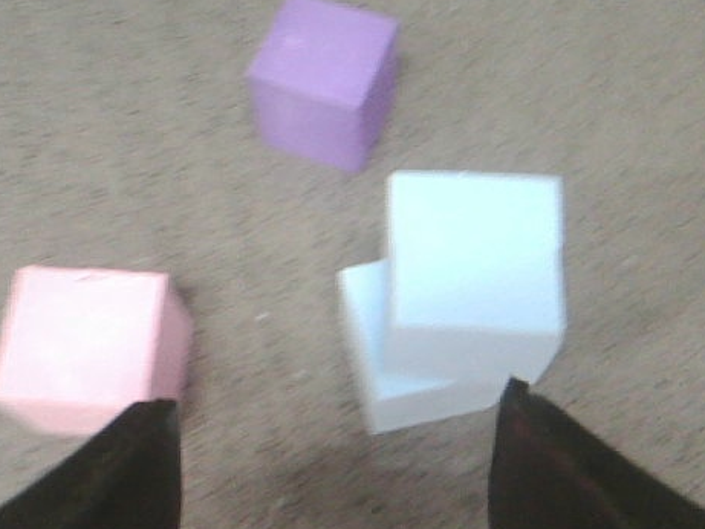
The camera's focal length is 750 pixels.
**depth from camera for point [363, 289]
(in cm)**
Approximately 31.3 cm.

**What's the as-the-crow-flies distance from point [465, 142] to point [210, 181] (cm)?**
Approximately 14.3 cm.

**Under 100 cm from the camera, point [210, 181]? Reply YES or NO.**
YES.

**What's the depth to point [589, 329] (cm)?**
Approximately 37.4 cm.

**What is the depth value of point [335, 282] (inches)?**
Approximately 15.1 in.

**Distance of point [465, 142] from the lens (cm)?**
Approximately 42.2 cm.

